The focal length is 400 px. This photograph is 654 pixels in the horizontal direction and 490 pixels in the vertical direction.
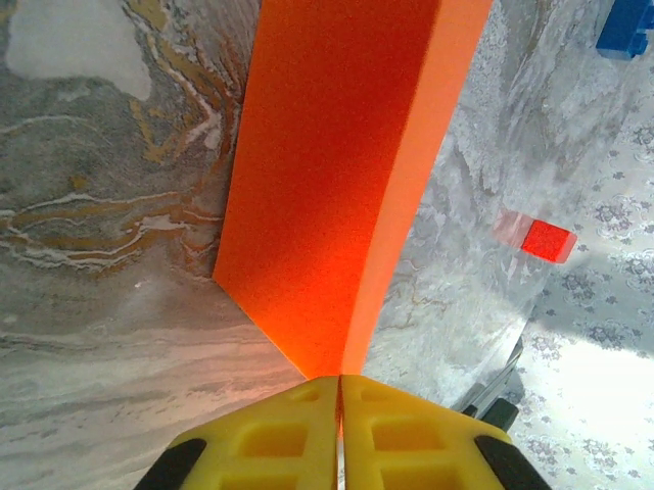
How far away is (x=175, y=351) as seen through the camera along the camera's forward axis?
10.6 cm

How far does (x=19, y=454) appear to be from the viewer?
0.282ft

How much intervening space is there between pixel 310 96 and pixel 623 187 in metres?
0.642

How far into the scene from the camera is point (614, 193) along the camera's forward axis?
57.1cm

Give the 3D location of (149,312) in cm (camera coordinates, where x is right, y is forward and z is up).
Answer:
(-4.4, 9.6, -1.6)

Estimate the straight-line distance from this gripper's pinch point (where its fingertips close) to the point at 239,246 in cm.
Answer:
4.2

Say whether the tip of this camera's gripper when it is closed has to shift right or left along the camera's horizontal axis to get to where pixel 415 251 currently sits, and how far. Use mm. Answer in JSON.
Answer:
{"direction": "right", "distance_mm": 39}

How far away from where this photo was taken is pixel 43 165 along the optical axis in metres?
0.067

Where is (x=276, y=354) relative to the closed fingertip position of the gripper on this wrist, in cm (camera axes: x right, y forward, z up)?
(-2.1, 4.9, -0.4)

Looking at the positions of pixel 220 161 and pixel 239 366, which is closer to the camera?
pixel 220 161

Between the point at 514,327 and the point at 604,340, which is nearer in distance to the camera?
the point at 514,327

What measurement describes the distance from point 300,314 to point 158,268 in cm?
3.5

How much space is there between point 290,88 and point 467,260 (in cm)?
20.5

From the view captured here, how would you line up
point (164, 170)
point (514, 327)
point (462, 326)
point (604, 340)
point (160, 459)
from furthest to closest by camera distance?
point (604, 340) → point (514, 327) → point (462, 326) → point (164, 170) → point (160, 459)

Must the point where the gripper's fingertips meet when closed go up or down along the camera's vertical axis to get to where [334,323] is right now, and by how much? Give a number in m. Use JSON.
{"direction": "up", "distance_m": 0.018}

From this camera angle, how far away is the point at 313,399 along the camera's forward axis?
0.078 m

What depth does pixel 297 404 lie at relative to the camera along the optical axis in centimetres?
7.4

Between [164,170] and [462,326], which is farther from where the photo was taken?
[462,326]

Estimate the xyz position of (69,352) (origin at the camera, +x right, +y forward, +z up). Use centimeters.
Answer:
(-5.6, 8.5, -2.3)

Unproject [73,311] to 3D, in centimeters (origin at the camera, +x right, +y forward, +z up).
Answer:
(-5.3, 8.1, -1.4)

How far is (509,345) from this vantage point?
53.6cm

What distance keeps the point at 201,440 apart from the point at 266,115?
6.4cm

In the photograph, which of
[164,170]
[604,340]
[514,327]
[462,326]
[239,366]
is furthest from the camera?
[604,340]

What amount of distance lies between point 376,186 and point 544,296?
0.667 meters

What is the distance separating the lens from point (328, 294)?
0.085 m

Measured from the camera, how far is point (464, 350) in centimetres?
35.4
